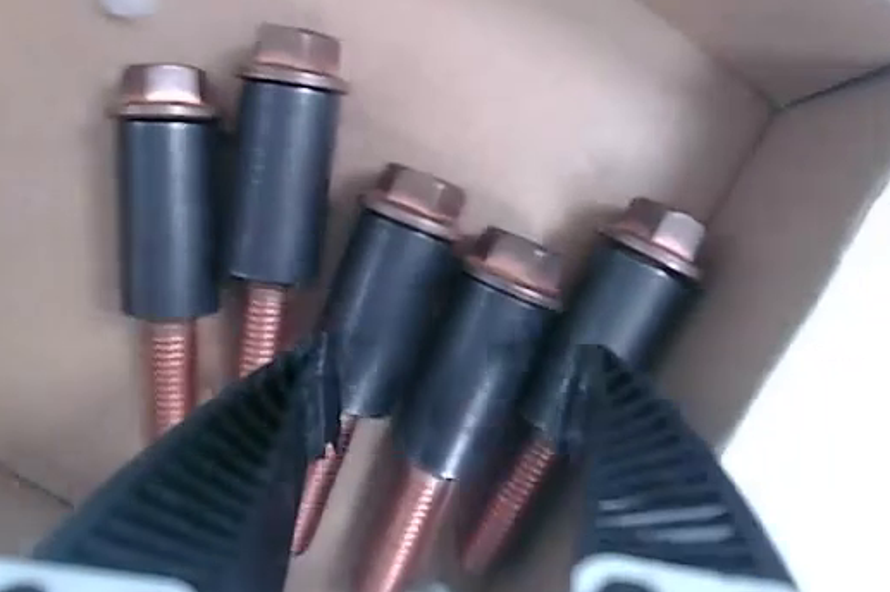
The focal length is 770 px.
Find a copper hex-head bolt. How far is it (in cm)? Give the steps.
Pixel: (164, 114)
Opposite edges: (120, 250), (213, 249)
Size in pixels = √((213 - 120)² + (250 - 249)²) = 93 px
Real size ≈ 1.8 cm
Depth = focal length × real size / size in pixels = 770 × 1.8 / 93 = 14.9 cm
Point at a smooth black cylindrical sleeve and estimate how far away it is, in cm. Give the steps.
Pixel: (164, 157)
Opposite edges: (166, 120), (168, 318)
Size in pixels = √((168 - 166)² + (318 - 120)²) = 198 px
Real size ≈ 3.9 cm
Depth = focal length × real size / size in pixels = 770 × 3.9 / 198 = 15.2 cm
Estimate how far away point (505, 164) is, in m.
0.17
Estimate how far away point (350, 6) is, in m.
0.17
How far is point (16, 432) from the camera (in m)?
0.17
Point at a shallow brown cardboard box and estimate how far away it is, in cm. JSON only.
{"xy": [589, 14], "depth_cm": 16.6}
